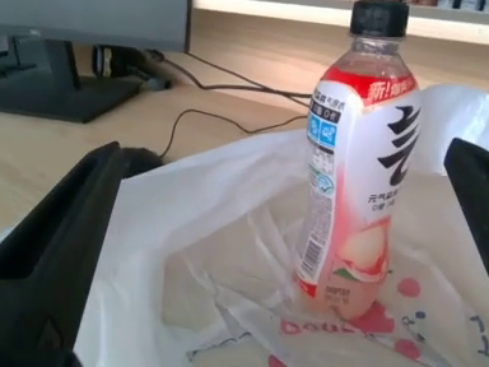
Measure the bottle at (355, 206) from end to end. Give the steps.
True span ≈ 20.3 cm
Edges: (346, 319), (374, 0)
Apparent span = √((374 - 346)² + (319 - 0)²) = 320 px
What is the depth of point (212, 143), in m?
0.575
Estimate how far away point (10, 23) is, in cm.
65.4
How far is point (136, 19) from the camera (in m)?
0.593
